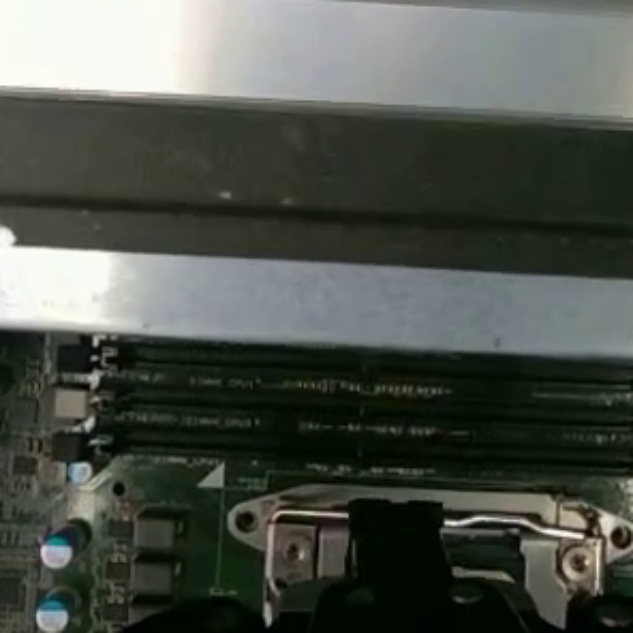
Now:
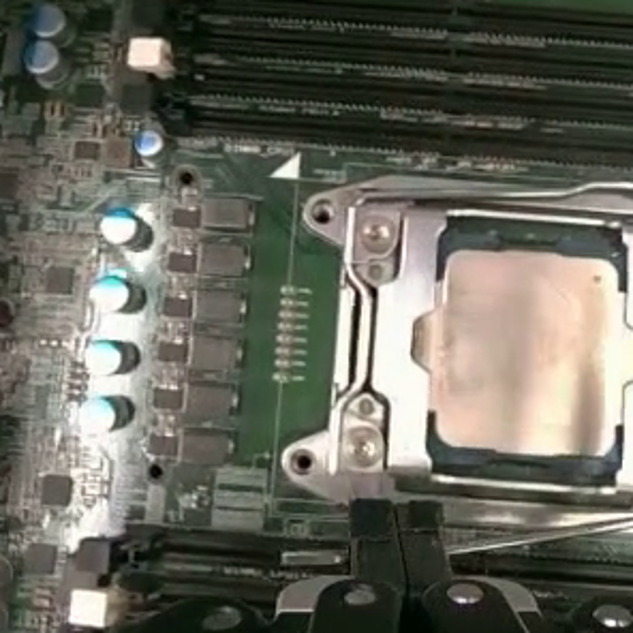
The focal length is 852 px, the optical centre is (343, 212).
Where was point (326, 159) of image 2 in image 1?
[248, 468]
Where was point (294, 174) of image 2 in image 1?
[219, 482]
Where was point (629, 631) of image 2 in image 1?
on the gripper
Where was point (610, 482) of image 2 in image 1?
out of view
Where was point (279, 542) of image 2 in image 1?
out of view
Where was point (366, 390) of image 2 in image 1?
out of view
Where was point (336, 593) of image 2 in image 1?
on the gripper
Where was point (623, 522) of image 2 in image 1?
out of view
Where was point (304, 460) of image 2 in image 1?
out of view
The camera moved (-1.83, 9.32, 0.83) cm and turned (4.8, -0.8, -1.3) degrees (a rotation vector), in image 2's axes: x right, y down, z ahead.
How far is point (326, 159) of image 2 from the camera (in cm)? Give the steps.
Match in image 1: (248, 468)
Lens distortion: small
Corrected for the turn = (248, 468) rotated by (-4.8, 0.8, 1.3) degrees = (251, 545)
Parallax in y = 545 - 159 = 386 px
Pixels from centre = 545 - 212 = 333 px
Depth = (focal length * move down - pixels from centre * move ahead) / parallax = (852 * 9.32 - 333 * 0.83) / 386 = (7940.64 - 276.39) / 386 = 7664.25 / 386 = 19.9 cm
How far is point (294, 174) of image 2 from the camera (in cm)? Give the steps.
Match in image 1: (219, 482)
Lens distortion: small
Corrected for the turn = (219, 482) rotated by (-4.8, 0.8, 1.3) degrees = (220, 559)
Parallax in y = 559 - 174 = 385 px
Pixels from centre = 559 - 212 = 347 px
Depth = (focal length * move down - pixels from centre * move ahead) / parallax = (852 * 9.32 - 347 * 0.83) / 385 = (7940.64 - 288.01) / 385 = 7652.63 / 385 = 19.9 cm
